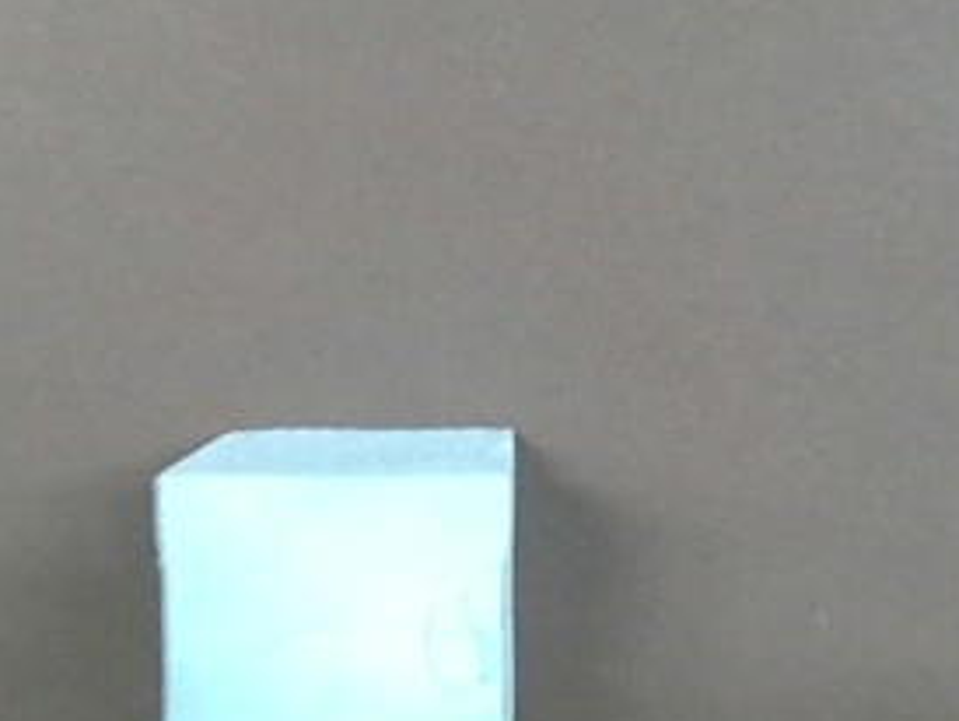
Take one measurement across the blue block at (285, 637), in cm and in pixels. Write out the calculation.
Physical span ~ 5.7 cm
Opposite edges: (162, 637), (512, 637)
Span in the image = 512 - 162 = 350 px
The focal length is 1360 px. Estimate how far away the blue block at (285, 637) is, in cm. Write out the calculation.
Depth = focal length * physical span / span in the image = 1360 * 5.7 / 350 = 22.1 cm
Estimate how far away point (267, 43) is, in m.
0.27
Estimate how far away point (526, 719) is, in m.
0.28
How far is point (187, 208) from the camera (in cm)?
27.0
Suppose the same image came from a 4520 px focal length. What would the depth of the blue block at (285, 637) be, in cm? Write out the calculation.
Depth = focal length * physical span / span in the image = 4520 * 5.7 / 350 = 73.6 cm
